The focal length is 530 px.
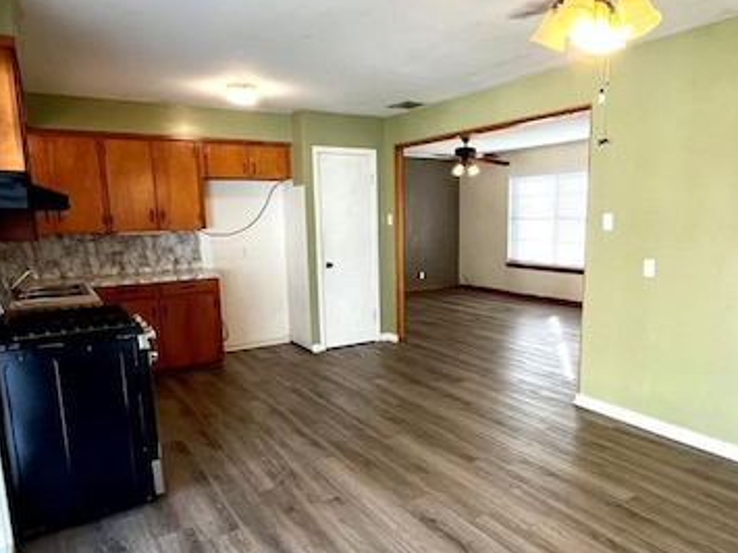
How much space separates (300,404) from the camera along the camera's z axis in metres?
4.08

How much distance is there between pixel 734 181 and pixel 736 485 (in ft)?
5.44

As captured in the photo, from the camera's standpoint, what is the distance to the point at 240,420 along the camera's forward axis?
149 inches

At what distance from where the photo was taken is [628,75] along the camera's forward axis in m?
3.41

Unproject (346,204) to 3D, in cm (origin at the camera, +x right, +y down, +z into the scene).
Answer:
(-22, -74, 574)

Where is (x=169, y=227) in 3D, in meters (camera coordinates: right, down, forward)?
(-1.86, -0.44, 5.15)

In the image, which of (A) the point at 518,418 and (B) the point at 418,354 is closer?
(A) the point at 518,418

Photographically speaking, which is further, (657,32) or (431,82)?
(431,82)

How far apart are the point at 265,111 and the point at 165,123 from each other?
953 mm

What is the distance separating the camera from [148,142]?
16.5ft

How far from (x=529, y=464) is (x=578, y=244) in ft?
18.1

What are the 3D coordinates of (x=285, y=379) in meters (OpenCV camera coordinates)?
(-0.72, 0.93, 4.73)

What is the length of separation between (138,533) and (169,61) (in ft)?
9.52

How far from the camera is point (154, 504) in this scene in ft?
8.91

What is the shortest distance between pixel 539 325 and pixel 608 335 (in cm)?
304

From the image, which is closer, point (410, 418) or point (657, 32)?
point (657, 32)

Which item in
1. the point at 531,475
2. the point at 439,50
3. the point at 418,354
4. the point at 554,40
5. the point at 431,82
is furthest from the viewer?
the point at 418,354

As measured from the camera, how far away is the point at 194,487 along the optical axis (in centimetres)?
286

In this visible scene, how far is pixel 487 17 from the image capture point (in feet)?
9.54

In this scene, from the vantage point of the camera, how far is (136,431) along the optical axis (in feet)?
8.75

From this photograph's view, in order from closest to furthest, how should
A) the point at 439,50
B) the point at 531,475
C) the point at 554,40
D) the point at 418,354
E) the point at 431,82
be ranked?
the point at 554,40 < the point at 531,475 < the point at 439,50 < the point at 431,82 < the point at 418,354

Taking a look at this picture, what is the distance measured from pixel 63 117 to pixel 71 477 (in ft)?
11.2

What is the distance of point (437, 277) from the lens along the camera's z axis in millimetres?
9753
